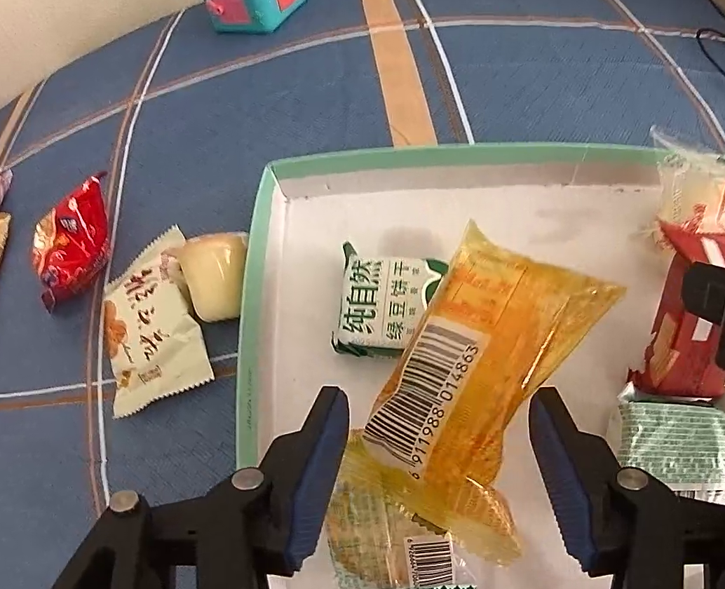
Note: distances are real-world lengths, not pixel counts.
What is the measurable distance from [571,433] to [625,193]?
0.18 m

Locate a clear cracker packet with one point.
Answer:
[389, 550]

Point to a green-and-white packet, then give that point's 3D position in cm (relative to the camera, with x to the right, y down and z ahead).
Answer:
[378,308], at (0.7, 0.6, 17.6)

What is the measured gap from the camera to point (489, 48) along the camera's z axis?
263 millimetres

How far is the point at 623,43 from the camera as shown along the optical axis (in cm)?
26.0

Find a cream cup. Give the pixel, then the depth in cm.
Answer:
(217, 266), 19.3 cm

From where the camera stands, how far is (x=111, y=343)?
199 mm

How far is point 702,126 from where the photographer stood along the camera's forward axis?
22.2 cm

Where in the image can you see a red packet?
[73,241]

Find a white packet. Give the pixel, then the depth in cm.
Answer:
(154, 332), 19.9 cm

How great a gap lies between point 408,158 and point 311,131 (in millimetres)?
77

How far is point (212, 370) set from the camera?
0.20 m

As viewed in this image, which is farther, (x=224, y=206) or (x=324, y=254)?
(x=224, y=206)

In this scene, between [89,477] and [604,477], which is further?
[89,477]

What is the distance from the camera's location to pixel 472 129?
23.7 cm

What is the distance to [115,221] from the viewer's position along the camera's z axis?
0.823 feet

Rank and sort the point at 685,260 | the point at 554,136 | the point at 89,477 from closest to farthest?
the point at 685,260 < the point at 89,477 < the point at 554,136

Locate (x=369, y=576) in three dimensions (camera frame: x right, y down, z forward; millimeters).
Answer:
(-2, 108, 141)

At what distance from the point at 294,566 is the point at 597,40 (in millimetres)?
373

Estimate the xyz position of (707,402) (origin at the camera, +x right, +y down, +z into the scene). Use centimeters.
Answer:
(14.9, 5.0, 14.1)

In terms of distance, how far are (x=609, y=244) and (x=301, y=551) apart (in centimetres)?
20.5

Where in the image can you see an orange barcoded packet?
(494, 339)

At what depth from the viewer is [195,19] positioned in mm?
342
